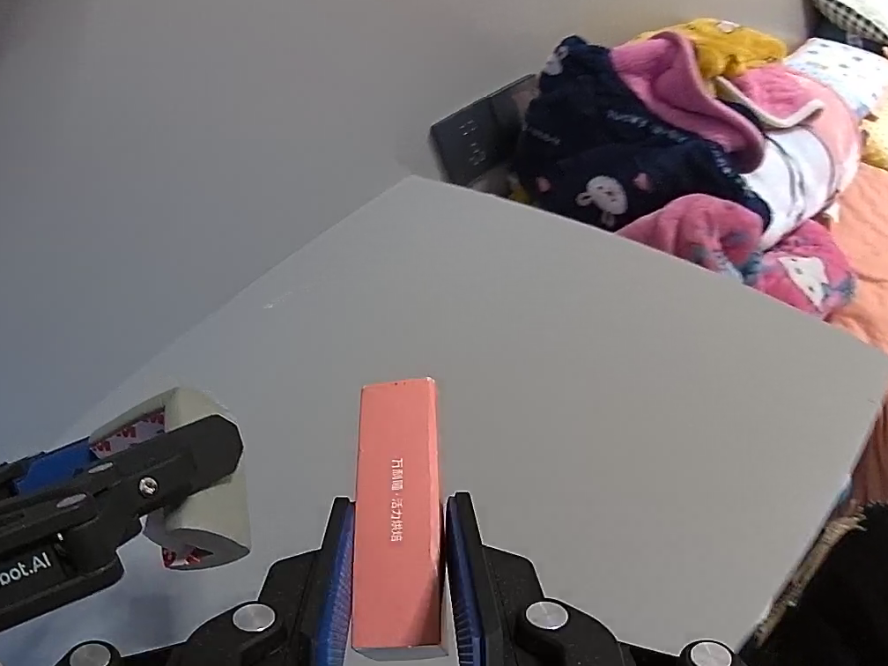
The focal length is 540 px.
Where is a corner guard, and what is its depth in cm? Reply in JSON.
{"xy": [210, 492], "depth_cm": 15.1}
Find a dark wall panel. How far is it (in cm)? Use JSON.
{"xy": [474, 131], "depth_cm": 57.2}
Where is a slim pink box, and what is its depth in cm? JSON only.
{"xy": [399, 492], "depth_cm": 11.7}
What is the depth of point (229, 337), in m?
0.461
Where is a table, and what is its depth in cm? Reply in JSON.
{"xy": [580, 334], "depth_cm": 32.0}
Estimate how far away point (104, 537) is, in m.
0.099
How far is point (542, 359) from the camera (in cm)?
31.7
